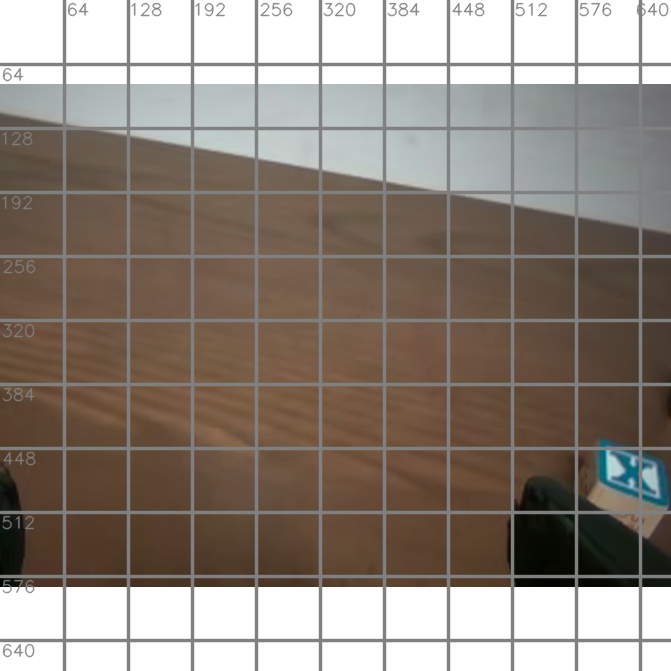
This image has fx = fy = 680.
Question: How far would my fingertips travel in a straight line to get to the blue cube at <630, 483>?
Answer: Around 10.1 inches, I'd say.

